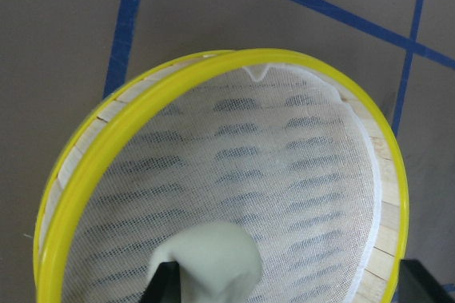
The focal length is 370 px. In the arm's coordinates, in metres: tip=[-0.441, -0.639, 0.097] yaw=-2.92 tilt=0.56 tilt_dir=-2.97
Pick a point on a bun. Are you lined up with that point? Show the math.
Bun: pixel (211, 268)
Going straight down, the gripper lands at: (244, 240)
Gap right in the image ~ -0.025 m
Gap up in the image ~ -0.003 m
Image right, in the arm's axes = (cos(yaw), sin(yaw)) = (cos(-2.92), sin(-2.92)) = (-0.976, -0.220)
Image up, in the arm's axes = (-sin(yaw), cos(yaw)) = (0.220, -0.976)
Move = gap right * image right + gap up * image up = -0.025 * (-0.976, -0.220) + (-0.003) * (0.220, -0.976) = (0.024, 0.008) m
New position = tip + move = (-0.441, -0.639) + (0.024, 0.008) = (-0.417, -0.631) m
Length of the move = sqrt(0.024**2 + 0.008**2) = 0.025 m
Lined up (within 0.02 m)? 0.025 >= 0.02, so no
